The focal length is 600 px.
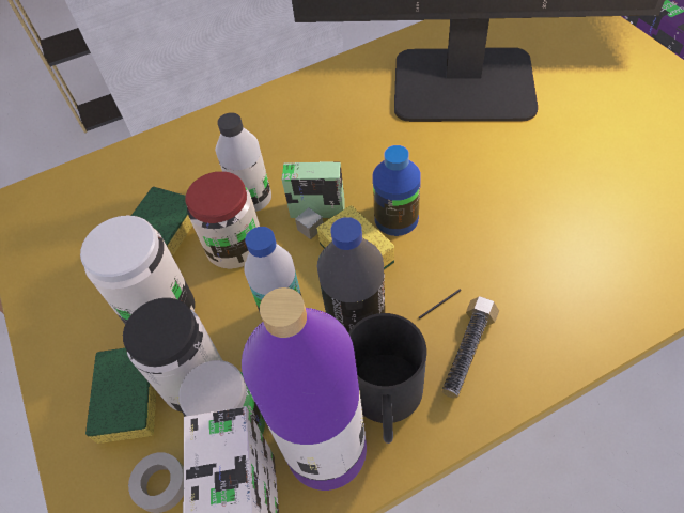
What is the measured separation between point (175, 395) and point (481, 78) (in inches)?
26.52

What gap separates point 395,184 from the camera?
2.418 feet

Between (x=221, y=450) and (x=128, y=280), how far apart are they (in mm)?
226

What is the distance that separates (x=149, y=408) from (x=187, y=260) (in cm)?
21.8

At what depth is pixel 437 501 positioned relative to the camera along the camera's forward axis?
1.497 metres

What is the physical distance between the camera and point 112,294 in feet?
2.134

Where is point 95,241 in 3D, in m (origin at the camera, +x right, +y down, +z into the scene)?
(-0.267, -0.017, 0.653)

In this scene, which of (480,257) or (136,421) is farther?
(480,257)

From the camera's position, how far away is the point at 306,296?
76.9 centimetres

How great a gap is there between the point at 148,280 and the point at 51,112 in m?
2.138

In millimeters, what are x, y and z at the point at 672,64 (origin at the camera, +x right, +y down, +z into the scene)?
(531, -308, 965)

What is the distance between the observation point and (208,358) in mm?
637

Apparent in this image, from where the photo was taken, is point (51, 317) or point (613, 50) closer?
point (51, 317)

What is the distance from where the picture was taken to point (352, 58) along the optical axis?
1.034 metres

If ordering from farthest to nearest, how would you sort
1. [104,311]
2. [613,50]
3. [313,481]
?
[613,50] > [104,311] > [313,481]

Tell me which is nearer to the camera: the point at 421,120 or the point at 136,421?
the point at 136,421

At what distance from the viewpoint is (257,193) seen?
0.829m

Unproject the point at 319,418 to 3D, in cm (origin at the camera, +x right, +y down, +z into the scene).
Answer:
(-1.8, 12.4, 46.0)

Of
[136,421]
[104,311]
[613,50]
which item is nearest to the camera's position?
[136,421]

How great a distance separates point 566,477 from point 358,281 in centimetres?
118.2

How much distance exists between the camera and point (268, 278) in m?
0.636

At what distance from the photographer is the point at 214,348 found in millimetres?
660

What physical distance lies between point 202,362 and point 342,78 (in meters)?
0.577
